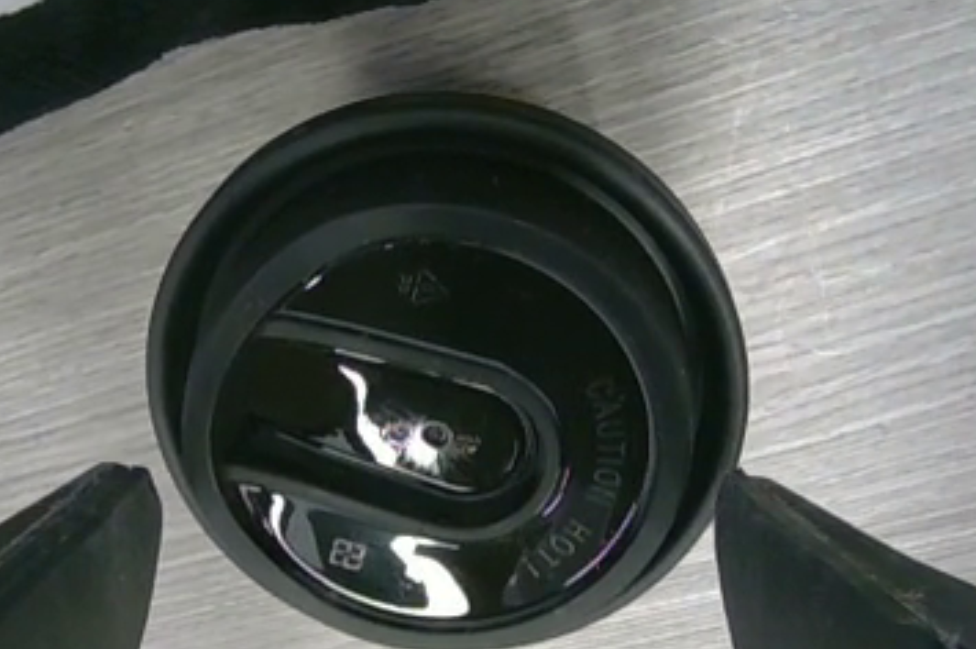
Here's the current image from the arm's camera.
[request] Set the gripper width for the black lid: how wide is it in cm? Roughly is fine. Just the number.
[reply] 8
